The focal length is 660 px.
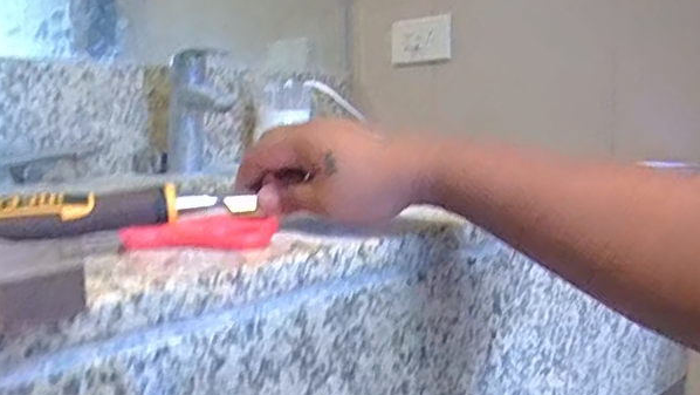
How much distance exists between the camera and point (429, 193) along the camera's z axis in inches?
15.76

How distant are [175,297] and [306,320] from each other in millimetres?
87

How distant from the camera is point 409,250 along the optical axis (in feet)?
1.432

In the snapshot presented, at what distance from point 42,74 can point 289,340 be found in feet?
2.075

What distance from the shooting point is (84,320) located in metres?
0.289

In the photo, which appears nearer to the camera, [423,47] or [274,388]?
[274,388]

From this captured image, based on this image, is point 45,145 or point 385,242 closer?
point 385,242

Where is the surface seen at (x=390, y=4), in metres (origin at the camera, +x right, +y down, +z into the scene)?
(0.071, -0.337, 1.148)

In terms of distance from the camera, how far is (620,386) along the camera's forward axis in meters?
0.693

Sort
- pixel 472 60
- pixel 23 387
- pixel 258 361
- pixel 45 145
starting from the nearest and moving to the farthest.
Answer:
pixel 23 387 < pixel 258 361 < pixel 45 145 < pixel 472 60

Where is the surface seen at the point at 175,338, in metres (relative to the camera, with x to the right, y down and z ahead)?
(-0.085, 0.068, 0.321)

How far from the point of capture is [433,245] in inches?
17.92

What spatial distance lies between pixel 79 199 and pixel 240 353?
151mm

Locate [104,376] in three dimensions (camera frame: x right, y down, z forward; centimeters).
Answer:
(-11.1, 8.1, 29.7)

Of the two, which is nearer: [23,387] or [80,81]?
[23,387]

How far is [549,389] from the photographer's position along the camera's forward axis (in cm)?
58.8

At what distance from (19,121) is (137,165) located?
0.534ft

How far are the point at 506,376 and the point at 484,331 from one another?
0.178ft

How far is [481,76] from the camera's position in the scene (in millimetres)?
1034

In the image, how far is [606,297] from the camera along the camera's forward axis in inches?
14.47

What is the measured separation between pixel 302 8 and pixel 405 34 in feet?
0.951

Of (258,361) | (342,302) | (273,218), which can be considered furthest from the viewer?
(273,218)

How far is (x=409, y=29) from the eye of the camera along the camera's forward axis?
1.085m
